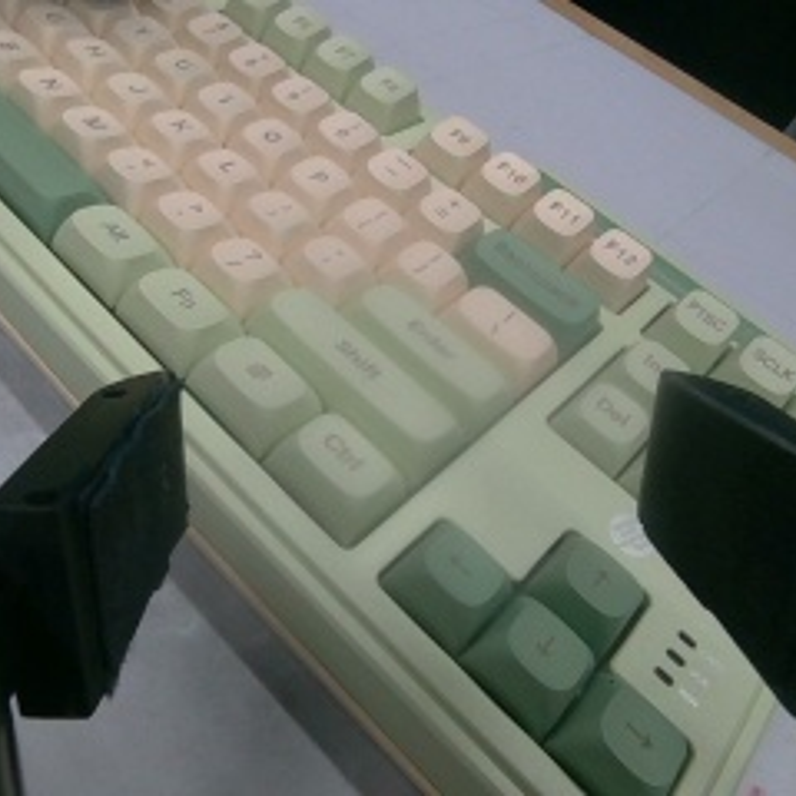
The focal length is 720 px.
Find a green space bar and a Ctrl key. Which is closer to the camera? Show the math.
Green space bar: at (28, 170), depth ≈ 16.0 cm
Ctrl key: at (339, 479), depth ≈ 13.0 cm
Depths: 13.0 < 16.0
Closer: Ctrl key
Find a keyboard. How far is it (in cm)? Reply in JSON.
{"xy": [200, 190], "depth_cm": 17.5}
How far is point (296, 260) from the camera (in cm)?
16.6
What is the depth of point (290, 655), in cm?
13.6
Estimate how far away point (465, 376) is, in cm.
15.3
